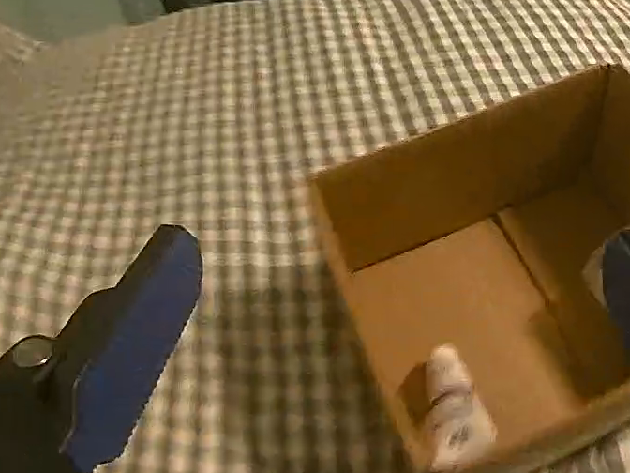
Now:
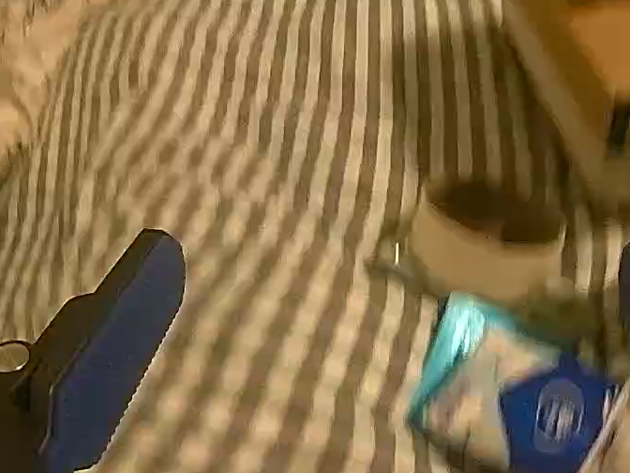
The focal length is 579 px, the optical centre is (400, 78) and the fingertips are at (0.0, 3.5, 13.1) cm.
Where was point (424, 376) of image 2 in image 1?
out of view
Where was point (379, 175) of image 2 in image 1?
[209, 462]
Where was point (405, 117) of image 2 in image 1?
[234, 392]
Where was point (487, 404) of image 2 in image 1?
out of view
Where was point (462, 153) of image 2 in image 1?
[294, 437]
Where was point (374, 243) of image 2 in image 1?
out of view
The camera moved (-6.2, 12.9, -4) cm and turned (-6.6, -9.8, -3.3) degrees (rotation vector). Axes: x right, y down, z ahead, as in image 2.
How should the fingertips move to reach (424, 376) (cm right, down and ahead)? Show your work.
In image 1: out of view, so can't triangulate
Depth by eye ≈ 23.6 cm
Right of the camera ≈ 1.1 cm
Down from the camera ≈ 13.4 cm
Offset = (right, down, depth) - fingertips = (1.1, 13.4, 23.6) - (0.0, 3.5, 13.1) = (1.1, 9.9, 10.5) cm
Between the fingers? no
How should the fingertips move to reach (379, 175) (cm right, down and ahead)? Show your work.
In image 1: (209, 462)
Lens distortion: too large to triangulate
Depth by eye ≈ 35.4 cm
Right of the camera = (x - centre x) * depth / focal length = (379 - 400) * 35.4 / 579 = -1.3 cm
Down from the camera = (y - centre y) * depth / focal length = (175 - 78) * 35.4 / 579 = 5.9 cm
Offset = (right, down, depth) - fingertips = (-1.3, 5.9, 35.4) - (0.0, 3.5, 13.1) = (-1.3, 2.4, 22.3) cm
Between the fingers? no
